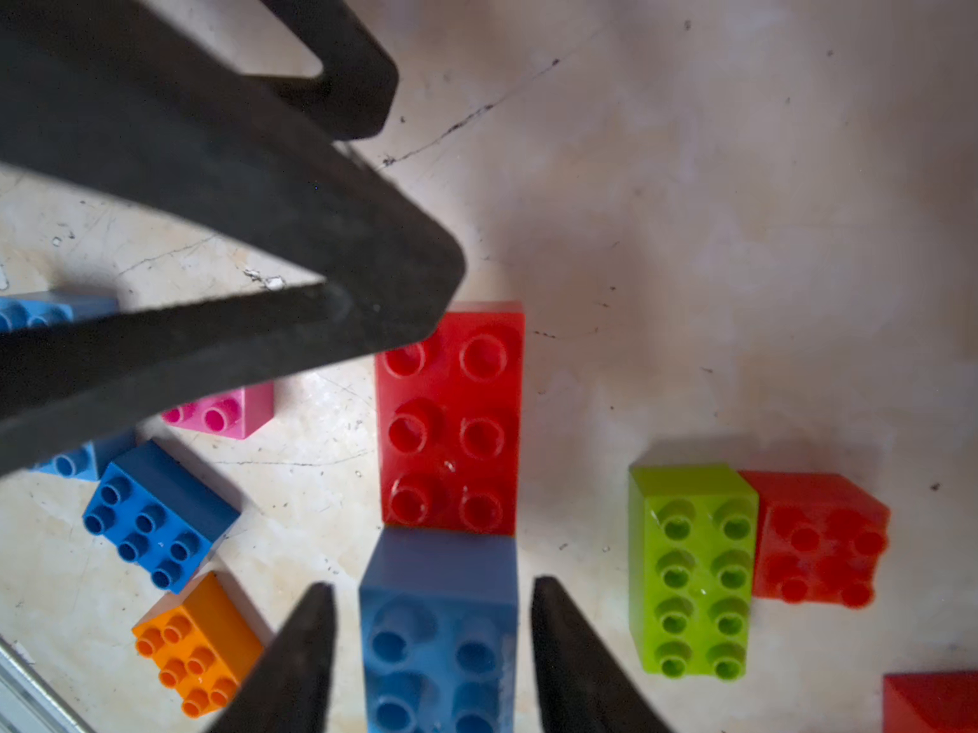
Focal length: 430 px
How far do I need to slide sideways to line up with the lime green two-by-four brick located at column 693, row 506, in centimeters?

8.0 cm to the right

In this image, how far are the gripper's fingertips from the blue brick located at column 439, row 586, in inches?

0.7 in

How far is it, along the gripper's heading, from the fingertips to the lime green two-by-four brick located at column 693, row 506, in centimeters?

3.8 cm

